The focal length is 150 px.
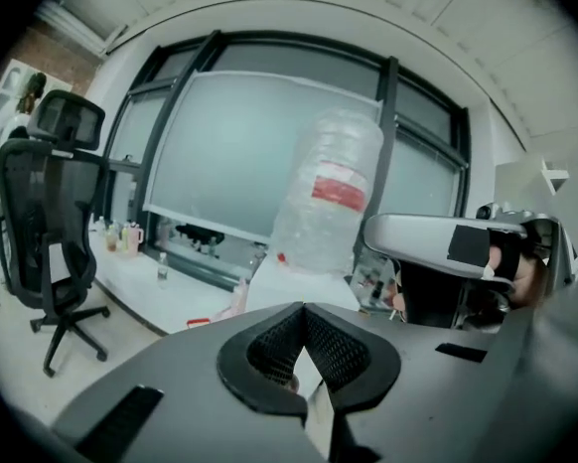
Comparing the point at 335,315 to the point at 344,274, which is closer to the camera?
the point at 335,315

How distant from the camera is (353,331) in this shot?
2.38 inches

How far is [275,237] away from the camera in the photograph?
17.59 inches

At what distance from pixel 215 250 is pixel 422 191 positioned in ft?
5.36

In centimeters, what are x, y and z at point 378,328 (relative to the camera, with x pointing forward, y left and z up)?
(6.0, -4.4, -4.8)

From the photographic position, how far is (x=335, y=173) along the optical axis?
0.34 m

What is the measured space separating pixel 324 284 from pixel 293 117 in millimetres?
1038

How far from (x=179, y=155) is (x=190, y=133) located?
0.18 m

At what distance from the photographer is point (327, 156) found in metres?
0.34

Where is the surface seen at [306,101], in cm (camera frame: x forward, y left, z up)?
(85.2, -10.9, 91.0)

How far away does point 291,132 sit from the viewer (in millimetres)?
888

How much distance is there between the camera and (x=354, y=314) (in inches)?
3.25

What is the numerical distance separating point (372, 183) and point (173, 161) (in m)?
1.34

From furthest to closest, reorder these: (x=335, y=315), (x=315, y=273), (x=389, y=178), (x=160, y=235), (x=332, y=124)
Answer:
1. (x=160, y=235)
2. (x=389, y=178)
3. (x=315, y=273)
4. (x=332, y=124)
5. (x=335, y=315)

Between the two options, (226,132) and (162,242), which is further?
(162,242)

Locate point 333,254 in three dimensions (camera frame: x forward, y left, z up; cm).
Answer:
(40.3, -12.2, -6.5)

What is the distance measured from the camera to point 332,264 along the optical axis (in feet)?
1.37

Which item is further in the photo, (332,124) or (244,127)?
(244,127)

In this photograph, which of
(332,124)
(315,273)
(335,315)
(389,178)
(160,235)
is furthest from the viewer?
(160,235)

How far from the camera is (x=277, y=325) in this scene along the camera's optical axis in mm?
74

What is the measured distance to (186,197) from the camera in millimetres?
982

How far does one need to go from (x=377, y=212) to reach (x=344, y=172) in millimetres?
644

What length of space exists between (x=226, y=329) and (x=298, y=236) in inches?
12.64
